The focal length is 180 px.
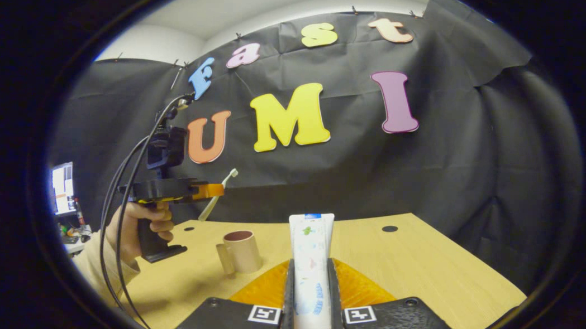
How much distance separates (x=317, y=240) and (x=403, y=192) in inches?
24.45

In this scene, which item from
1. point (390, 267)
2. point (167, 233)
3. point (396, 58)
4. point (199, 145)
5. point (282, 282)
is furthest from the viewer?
point (199, 145)

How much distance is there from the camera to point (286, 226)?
0.684 meters

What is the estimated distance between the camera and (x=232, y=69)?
0.929m

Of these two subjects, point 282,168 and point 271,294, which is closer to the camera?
point 271,294

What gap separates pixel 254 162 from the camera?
2.682 feet

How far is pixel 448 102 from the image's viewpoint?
1.598 feet

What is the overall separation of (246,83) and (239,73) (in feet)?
0.393

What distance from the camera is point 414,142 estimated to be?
1.859 feet

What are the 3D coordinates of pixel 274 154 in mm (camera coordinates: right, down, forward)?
(-84, -49, 789)

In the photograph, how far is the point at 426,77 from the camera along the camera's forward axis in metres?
0.517

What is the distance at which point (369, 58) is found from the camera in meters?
0.641

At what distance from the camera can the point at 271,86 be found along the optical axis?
820mm

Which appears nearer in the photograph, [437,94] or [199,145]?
[437,94]

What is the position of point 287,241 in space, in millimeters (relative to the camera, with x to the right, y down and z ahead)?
(-23, 272, 520)

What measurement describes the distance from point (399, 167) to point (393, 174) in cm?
3.9

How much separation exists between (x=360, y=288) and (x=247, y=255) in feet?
1.070

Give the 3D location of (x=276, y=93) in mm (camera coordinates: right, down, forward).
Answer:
(-86, -387, 806)

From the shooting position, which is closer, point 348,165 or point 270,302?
point 270,302

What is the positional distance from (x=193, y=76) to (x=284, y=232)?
141.7 centimetres

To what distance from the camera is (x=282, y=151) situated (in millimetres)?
777

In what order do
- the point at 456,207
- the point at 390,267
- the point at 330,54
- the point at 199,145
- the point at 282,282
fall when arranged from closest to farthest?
1. the point at 282,282
2. the point at 390,267
3. the point at 456,207
4. the point at 330,54
5. the point at 199,145

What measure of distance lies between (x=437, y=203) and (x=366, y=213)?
310mm
